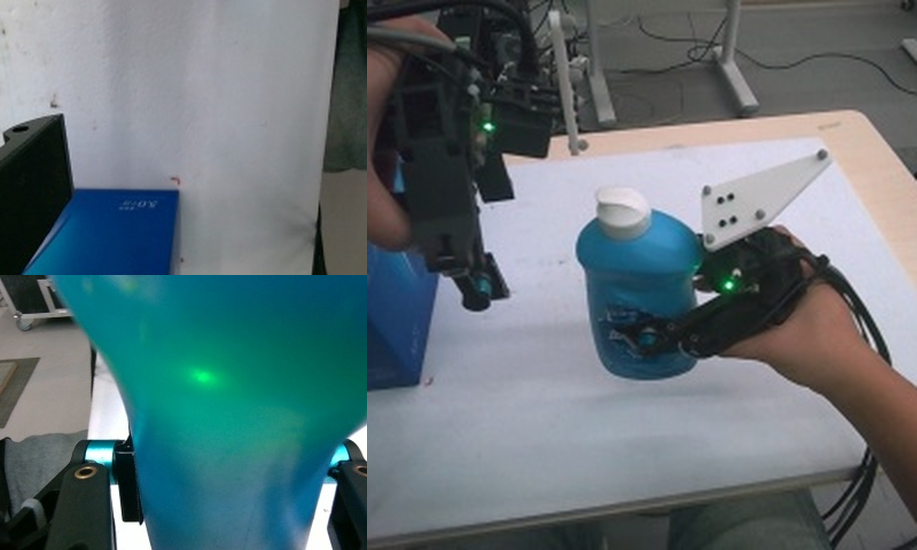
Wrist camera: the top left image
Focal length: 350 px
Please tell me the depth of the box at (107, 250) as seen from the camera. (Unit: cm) 27.3
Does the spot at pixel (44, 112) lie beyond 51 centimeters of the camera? no
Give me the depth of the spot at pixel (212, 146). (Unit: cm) 34.1
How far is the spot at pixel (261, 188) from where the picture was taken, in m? 0.354
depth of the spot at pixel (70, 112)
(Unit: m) 0.336
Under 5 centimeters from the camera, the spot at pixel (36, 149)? no
